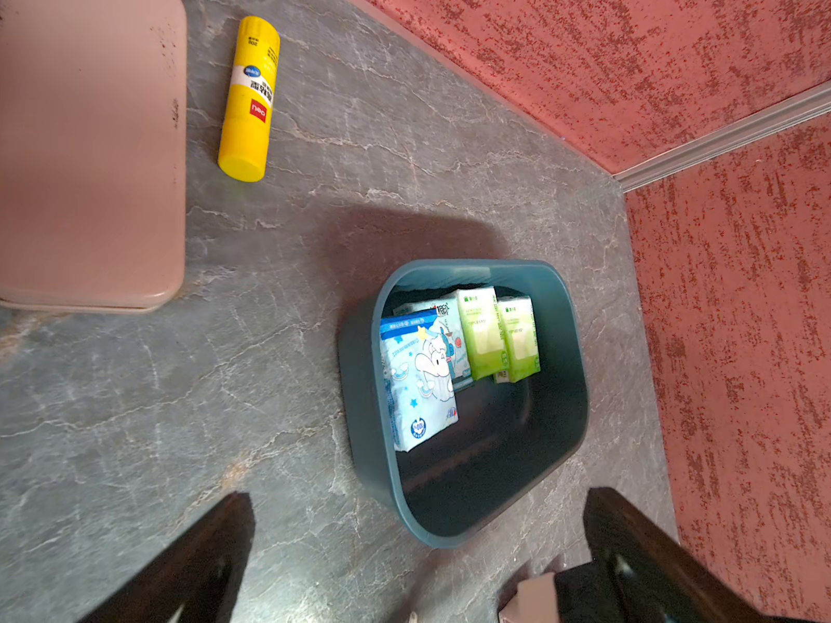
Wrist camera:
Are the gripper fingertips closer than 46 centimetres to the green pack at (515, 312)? Yes.
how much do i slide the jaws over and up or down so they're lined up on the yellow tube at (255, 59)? Left 10.1 centimetres; up 12.0 centimetres.
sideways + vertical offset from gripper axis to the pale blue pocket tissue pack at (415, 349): Left 0.3 centimetres; down 3.0 centimetres.
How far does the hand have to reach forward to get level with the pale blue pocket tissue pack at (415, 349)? 12.0 centimetres.
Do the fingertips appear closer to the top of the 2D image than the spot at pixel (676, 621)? Yes.
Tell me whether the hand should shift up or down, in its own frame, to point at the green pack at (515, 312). Down.
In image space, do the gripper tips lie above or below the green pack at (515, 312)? Below.
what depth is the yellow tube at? 21.6 centimetres.
